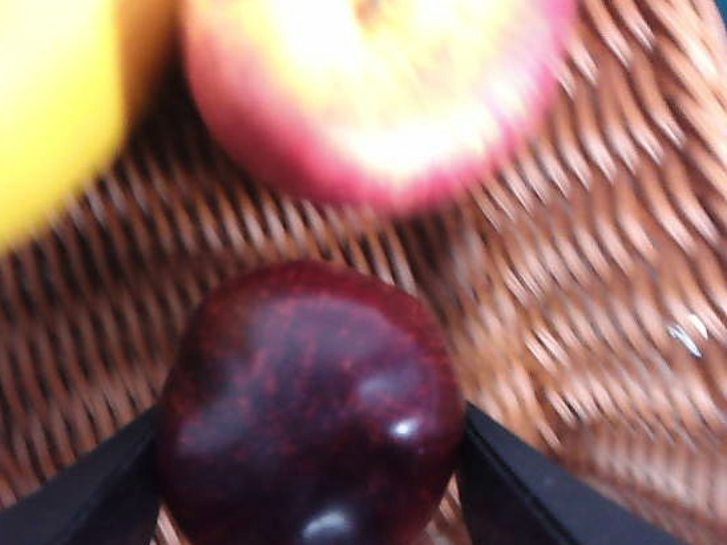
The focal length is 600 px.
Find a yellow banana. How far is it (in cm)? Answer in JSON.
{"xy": [16, 77], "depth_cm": 9.7}
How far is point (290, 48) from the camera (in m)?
0.096
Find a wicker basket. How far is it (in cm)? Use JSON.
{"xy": [572, 277], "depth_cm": 14.3}
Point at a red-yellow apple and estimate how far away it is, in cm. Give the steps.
Location: (374, 80)
Opposite edges: (190, 83), (554, 83)
Size in the image = 554 - 190 = 364 px
Actual size ≈ 6.2 cm
Depth = focal length · actual size / size in the image = 600 · 6.2 / 364 = 10.2 cm
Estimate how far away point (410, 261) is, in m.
0.164
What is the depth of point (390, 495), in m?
0.094
